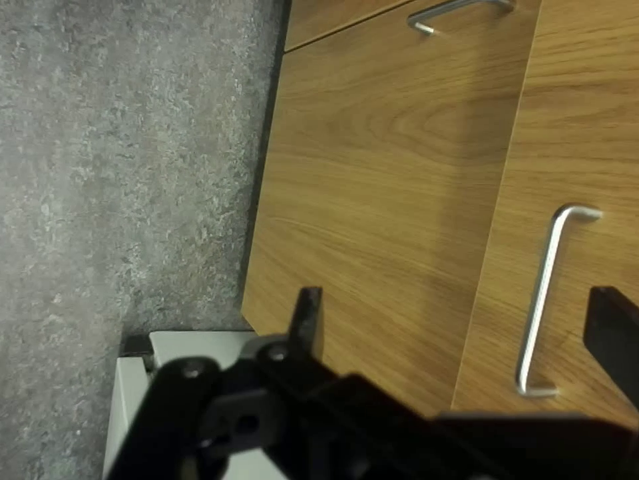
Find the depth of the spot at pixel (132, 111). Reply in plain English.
The camera sees the spot at pixel (132, 111) at a depth of 853 mm.
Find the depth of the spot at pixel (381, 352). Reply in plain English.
The camera sees the spot at pixel (381, 352) at a depth of 444 mm.
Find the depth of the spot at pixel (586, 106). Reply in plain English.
The camera sees the spot at pixel (586, 106) at a depth of 264 mm.
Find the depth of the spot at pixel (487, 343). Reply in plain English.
The camera sees the spot at pixel (487, 343) at a depth of 316 mm.
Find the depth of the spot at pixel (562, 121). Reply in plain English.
The camera sees the spot at pixel (562, 121) at a depth of 278 mm.
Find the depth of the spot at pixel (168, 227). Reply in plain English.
The camera sees the spot at pixel (168, 227) at a depth of 910 mm.
